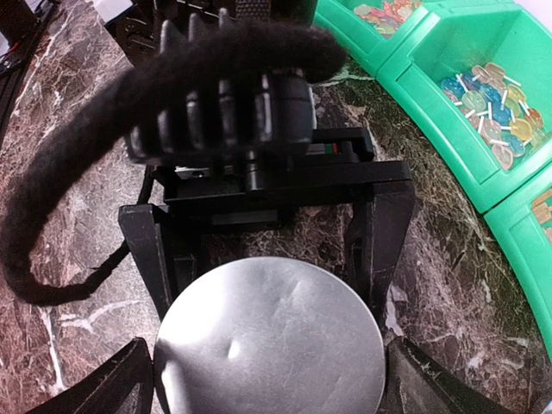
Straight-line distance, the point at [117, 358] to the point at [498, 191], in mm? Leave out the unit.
201
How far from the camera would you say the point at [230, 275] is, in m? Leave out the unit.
0.100
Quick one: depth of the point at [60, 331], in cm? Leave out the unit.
16.3
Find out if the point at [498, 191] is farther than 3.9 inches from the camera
yes
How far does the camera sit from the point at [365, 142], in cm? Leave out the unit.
12.2
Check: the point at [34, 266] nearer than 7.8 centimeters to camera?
no
